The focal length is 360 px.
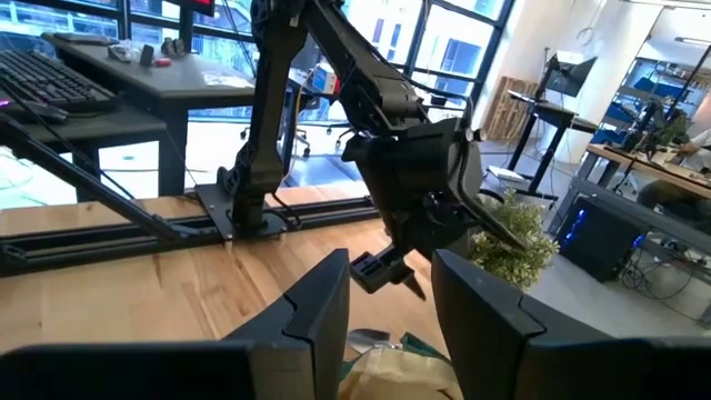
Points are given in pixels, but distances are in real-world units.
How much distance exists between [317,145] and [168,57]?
2484 mm

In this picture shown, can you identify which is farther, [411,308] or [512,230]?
[411,308]

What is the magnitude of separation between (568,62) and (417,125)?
11.998 feet

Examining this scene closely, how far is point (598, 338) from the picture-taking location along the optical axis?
5.8 cm

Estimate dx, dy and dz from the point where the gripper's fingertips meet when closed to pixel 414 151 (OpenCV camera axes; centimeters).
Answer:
(3.9, -6.4, 23.5)

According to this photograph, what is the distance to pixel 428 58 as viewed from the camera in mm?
4936

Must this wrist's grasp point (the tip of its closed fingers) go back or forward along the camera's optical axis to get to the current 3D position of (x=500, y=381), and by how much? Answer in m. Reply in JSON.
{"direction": "back", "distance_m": 0.043}

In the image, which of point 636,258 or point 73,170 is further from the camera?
point 636,258

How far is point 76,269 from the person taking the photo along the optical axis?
0.516 meters

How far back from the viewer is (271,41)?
509mm

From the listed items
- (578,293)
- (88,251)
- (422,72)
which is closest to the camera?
(88,251)

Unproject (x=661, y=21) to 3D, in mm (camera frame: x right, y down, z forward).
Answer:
(3473, -2068, 4141)

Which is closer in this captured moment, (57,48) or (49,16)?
(57,48)

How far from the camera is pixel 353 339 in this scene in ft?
1.744

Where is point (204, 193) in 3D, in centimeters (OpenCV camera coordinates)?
(-32.9, -1.2, 74.7)

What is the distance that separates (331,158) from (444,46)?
105.85 inches

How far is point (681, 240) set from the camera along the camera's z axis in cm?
239.7

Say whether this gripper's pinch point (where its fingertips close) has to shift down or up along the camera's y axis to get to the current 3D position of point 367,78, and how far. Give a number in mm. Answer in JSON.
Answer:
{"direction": "up", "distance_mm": 144}

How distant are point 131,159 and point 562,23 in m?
5.411

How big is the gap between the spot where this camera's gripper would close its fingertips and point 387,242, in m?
0.697

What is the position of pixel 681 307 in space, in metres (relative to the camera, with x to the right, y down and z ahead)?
(2.267, 0.767, 2.531)

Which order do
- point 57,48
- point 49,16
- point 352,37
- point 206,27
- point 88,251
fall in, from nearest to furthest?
point 352,37, point 88,251, point 57,48, point 49,16, point 206,27

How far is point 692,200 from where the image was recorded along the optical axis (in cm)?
256.4

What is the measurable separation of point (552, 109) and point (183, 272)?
3453mm

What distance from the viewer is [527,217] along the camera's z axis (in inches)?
22.80

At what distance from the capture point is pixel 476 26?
16.647 feet

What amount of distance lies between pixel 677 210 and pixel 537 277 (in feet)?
9.423
